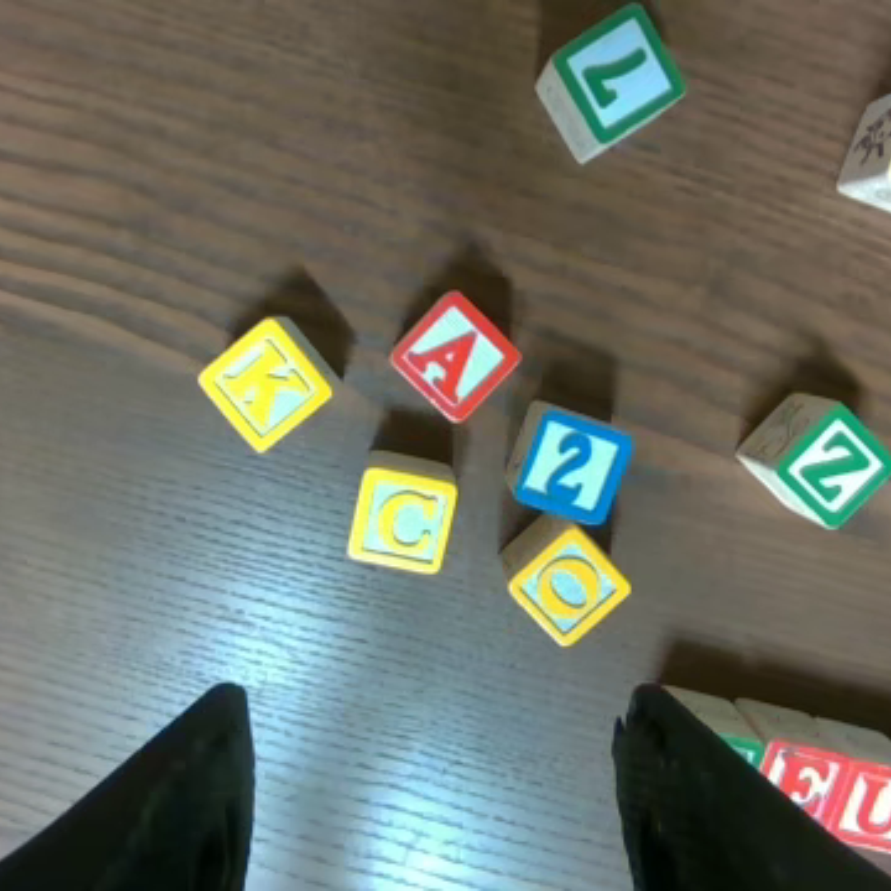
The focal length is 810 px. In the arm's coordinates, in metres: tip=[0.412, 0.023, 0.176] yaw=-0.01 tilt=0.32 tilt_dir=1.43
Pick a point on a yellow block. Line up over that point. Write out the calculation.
Yellow block: at (404, 516)
Going straight down, the gripper lands at: (403, 488)
Gap right in the picture ≈ 0.000 m
Gap up in the picture ≈ -0.008 m
Picture right, in the arm's axes = (cos(yaw), sin(yaw)) = (cos(-0.01), sin(-0.01)) = (1.000, -0.010)
Picture up, in the arm's axes = (-sin(yaw), cos(yaw)) = (0.010, 1.000)
Move = gap right × picture right + gap up × picture up = 0.000 × (1.000, -0.010) + (-0.008) × (0.010, 1.000) = (0.000, -0.008) m
Target = tip + move = (0.412, 0.023) + (0.000, -0.008) = (0.412, 0.015) m
Distance to move = √(0.000² + (-0.008)²) = 0.008 m
Lined up before moving (within 0.02 m)? 0.008 < 0.02, so yes
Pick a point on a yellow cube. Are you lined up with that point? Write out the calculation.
Yellow cube: at (266, 379)
Going straight down, the gripper lands at: (403, 488)
Gap right in the picture ≈ -0.041 m
Gap up in the picture ≈ 0.033 m
Picture right, in the arm's axes = (cos(yaw), sin(yaw)) = (cos(-0.01), sin(-0.01)) = (1.000, -0.010)
Picture up, in the arm's axes = (-sin(yaw), cos(yaw)) = (0.010, 1.000)
Move = gap right × picture right + gap up × picture up = -0.041 × (1.000, -0.010) + 0.033 × (0.010, 1.000) = (-0.041, 0.033) m
Target = tip + move = (0.412, 0.023) + (-0.041, 0.033) = (0.371, 0.056) m
Distance to move = √((-0.041)² + 0.033²) = 0.053 m
Lined up (within 0.02 m)? 0.053 ≥ 0.02, so no
